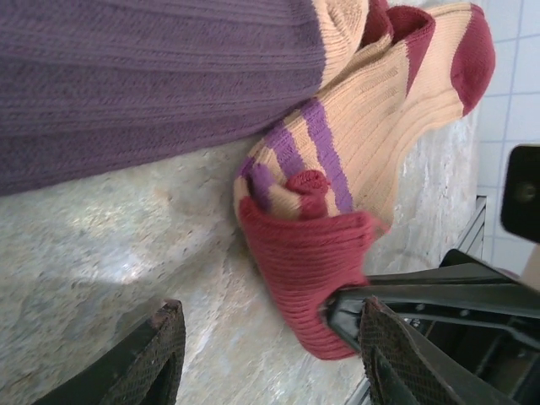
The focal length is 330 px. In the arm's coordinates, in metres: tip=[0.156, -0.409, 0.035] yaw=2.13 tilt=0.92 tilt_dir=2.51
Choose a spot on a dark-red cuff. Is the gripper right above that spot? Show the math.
Dark-red cuff: pixel (307, 270)
Going straight down, the gripper lands at: (214, 293)
Offset right in the image ≈ 0.018 m
Offset up in the image ≈ 0.009 m
Image right, in the arm's axes = (cos(yaw), sin(yaw)) = (cos(2.13), sin(2.13)) = (-0.531, 0.848)
Image up, in the arm's axes = (-sin(yaw), cos(yaw)) = (-0.848, -0.531)
Move = offset right × image right + offset up × image up = 0.018 × (-0.531, 0.848) + 0.009 × (-0.848, -0.531) = (-0.017, 0.010) m
New position = tip + move = (0.156, -0.409) + (-0.017, 0.010) = (0.139, -0.399) m
Length of the move = √((-0.017)² + 0.010²) = 0.01972 m
Lined up (within 0.02 m)? 0.01972 < 0.02, so yes
